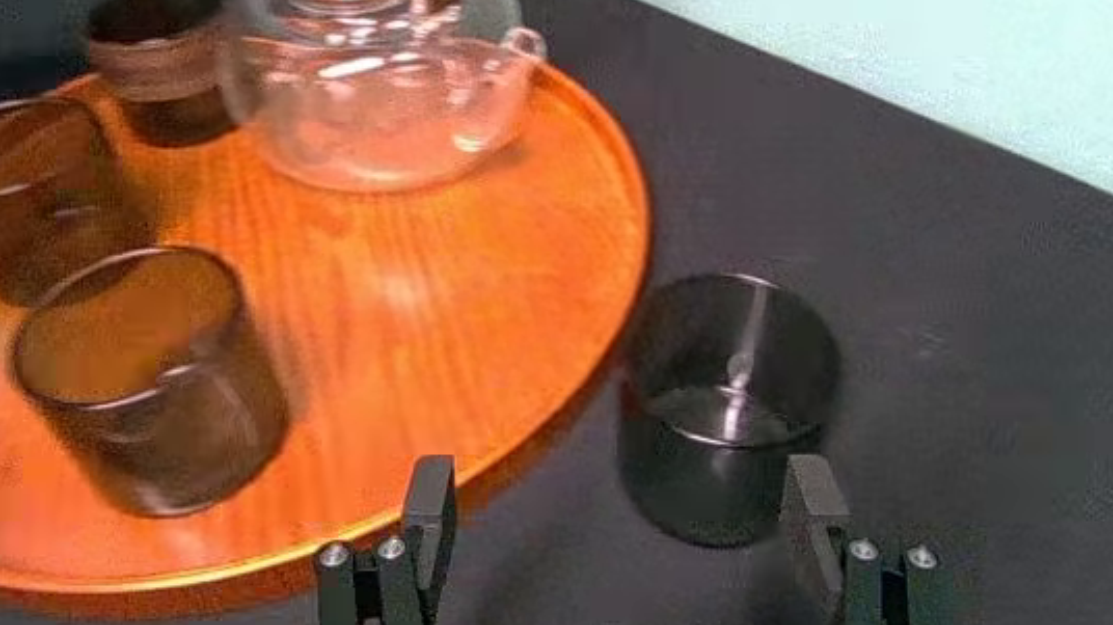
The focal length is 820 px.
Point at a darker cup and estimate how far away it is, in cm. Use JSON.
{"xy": [727, 387], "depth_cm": 29.6}
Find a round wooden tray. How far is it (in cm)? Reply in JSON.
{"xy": [432, 320], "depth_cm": 32.1}
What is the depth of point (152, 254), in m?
0.264
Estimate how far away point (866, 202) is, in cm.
37.2
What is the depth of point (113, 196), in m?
0.328
